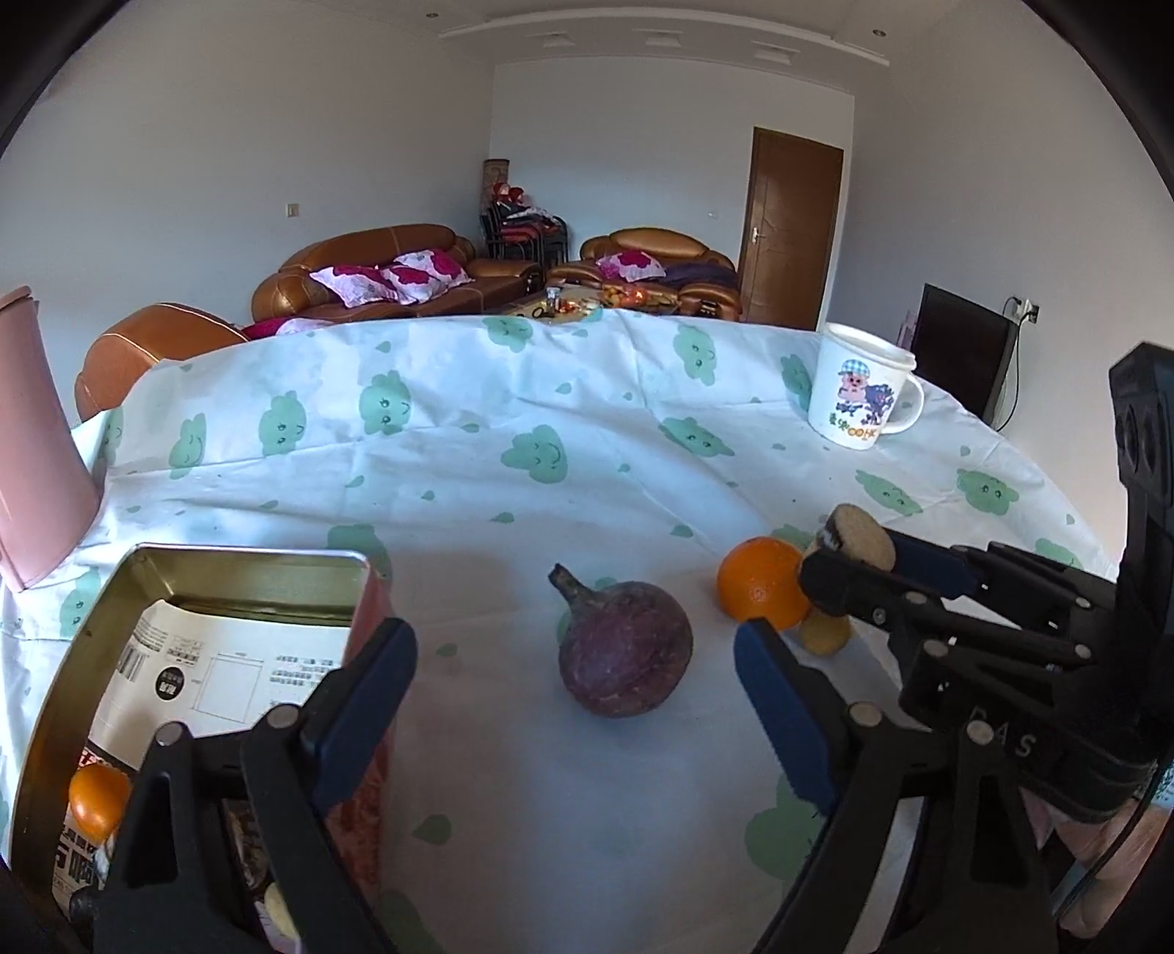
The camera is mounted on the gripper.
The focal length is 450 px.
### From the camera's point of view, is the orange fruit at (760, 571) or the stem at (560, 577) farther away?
The orange fruit

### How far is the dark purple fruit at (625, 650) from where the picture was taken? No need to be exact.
14 cm

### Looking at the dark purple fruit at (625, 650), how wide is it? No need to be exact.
4 cm

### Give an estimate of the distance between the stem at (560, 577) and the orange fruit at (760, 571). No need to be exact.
9 cm

